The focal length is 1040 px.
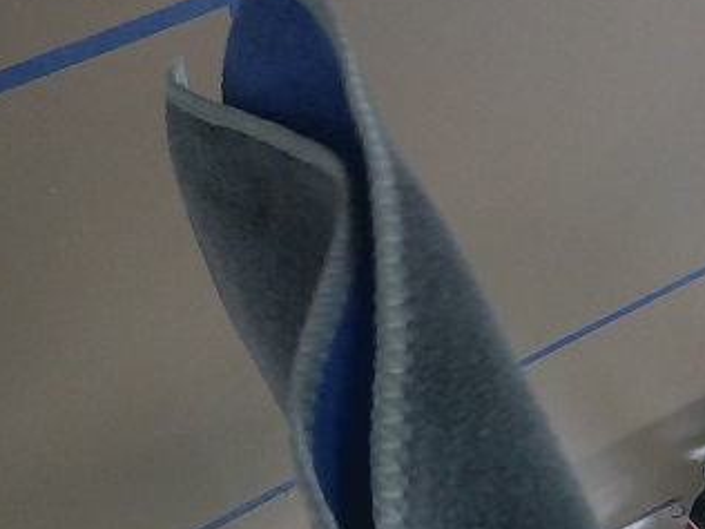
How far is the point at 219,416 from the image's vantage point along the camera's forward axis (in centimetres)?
62.3

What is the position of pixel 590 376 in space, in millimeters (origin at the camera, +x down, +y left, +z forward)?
(88, -189, 832)

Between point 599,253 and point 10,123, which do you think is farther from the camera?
point 599,253

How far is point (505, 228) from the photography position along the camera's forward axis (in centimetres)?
63.8

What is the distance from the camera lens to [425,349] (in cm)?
16.4

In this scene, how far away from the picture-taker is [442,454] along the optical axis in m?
0.159

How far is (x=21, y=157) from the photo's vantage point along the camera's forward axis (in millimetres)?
429

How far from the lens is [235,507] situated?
2.304 ft

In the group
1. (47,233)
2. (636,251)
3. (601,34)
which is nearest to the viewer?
(47,233)

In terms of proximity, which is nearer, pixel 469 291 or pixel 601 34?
pixel 469 291

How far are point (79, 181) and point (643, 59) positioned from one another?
0.329 metres

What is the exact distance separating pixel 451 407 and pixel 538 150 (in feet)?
1.500

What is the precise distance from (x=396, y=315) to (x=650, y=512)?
104.2 centimetres

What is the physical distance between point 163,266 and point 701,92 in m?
0.352

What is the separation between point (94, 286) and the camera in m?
0.500

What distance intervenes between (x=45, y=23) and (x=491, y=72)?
0.238 metres

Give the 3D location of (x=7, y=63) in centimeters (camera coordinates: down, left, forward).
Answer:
(-7.8, 13.3, 39.6)

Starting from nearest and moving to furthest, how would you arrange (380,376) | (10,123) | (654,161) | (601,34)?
1. (380,376)
2. (10,123)
3. (601,34)
4. (654,161)

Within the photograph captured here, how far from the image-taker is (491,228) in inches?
24.81

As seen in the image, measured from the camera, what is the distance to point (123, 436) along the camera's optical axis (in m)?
0.591

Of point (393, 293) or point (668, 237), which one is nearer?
point (393, 293)

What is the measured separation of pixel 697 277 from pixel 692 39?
0.855 ft

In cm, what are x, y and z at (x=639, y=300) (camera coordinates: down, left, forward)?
(2.7, -21.6, 78.8)
